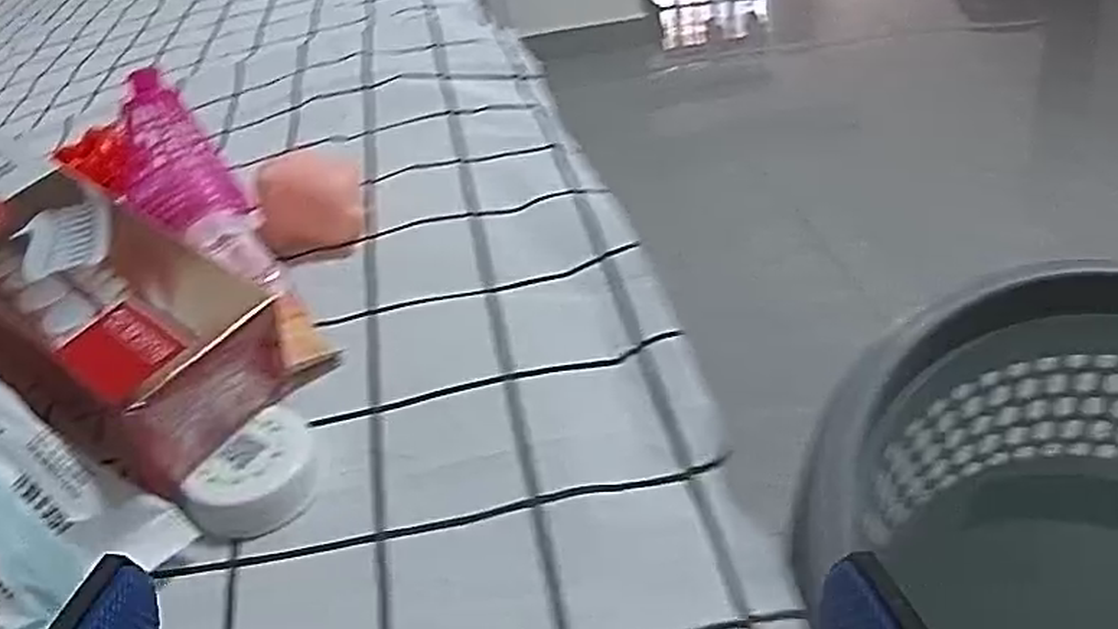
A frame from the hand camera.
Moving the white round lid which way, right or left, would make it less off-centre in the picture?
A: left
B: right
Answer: B
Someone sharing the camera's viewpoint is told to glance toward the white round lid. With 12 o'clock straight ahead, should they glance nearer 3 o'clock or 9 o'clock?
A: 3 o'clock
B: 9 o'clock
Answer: B
